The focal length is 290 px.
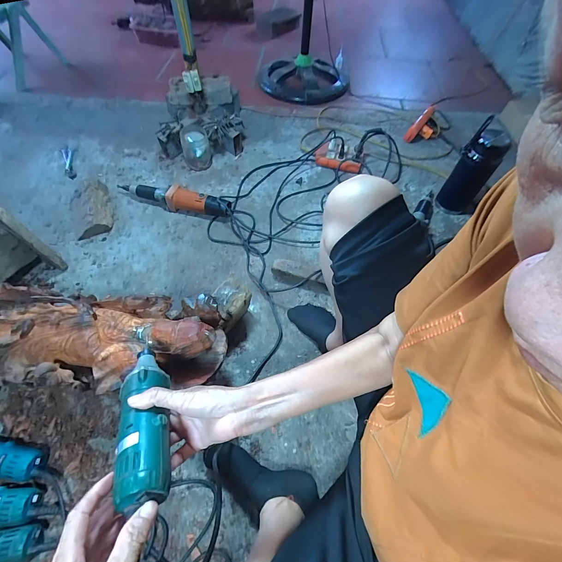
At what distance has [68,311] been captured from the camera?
21.44 inches

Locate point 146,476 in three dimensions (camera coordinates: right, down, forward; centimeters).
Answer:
(-12.8, 18.6, 27.2)

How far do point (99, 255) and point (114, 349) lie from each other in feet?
1.589

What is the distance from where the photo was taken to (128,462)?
0.280 m

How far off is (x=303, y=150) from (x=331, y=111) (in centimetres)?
32.2

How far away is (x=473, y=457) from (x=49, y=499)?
2.350 ft

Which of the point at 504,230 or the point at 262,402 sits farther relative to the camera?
the point at 262,402

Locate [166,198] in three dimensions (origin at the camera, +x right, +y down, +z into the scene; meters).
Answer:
(-0.352, -0.254, 0.878)

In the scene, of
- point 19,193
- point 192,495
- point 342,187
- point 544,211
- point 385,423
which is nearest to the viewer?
point 544,211

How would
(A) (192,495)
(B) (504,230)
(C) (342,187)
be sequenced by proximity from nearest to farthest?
1. (B) (504,230)
2. (C) (342,187)
3. (A) (192,495)

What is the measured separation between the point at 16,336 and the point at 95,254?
1.332ft

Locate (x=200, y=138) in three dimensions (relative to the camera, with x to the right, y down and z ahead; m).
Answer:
(-0.281, -0.500, 1.005)

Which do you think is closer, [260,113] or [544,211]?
[544,211]

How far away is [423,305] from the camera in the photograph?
0.307 metres

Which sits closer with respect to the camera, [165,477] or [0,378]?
[165,477]

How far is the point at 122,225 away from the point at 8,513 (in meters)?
0.712

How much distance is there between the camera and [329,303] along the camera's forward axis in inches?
30.67

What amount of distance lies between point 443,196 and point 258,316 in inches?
28.99

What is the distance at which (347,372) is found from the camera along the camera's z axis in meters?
0.366

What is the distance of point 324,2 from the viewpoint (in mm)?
1266

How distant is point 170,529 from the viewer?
51.3 centimetres

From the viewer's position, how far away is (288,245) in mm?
877

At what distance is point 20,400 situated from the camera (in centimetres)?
62.3
